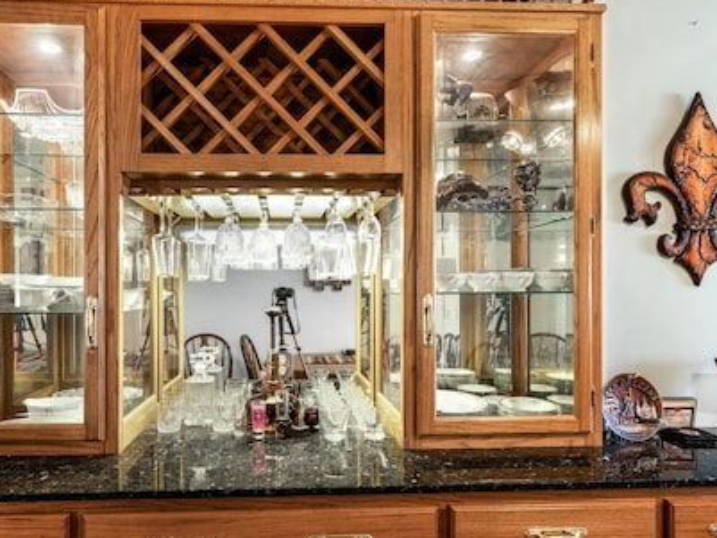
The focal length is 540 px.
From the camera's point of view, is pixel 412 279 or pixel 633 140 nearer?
pixel 412 279

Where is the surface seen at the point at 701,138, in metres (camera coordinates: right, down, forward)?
(1.12, -0.42, 1.93)

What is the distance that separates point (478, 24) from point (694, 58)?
0.82 m

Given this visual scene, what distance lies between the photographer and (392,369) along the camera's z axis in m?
1.78

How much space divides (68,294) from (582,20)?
1714 mm

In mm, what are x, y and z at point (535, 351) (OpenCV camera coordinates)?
(568, 274, 1810)

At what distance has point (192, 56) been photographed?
172 centimetres

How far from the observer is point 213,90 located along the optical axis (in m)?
1.71

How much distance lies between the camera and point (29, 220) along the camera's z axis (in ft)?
5.05

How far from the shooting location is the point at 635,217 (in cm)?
189

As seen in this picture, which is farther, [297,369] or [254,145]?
[297,369]

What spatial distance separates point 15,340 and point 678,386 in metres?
2.17

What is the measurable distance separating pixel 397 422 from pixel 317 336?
1000 mm

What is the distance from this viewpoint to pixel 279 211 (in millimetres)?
2273

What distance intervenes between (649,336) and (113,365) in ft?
5.67

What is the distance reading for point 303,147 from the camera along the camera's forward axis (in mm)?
1631

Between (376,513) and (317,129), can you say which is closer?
(376,513)

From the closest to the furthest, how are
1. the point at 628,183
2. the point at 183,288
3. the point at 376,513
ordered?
the point at 376,513 → the point at 628,183 → the point at 183,288

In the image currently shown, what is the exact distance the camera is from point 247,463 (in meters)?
1.40

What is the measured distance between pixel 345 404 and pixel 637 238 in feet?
3.69

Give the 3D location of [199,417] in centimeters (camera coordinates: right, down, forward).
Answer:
(-54, 50, 174)

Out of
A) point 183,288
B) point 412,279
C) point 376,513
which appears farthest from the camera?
point 183,288

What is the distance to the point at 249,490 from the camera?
1.21 m
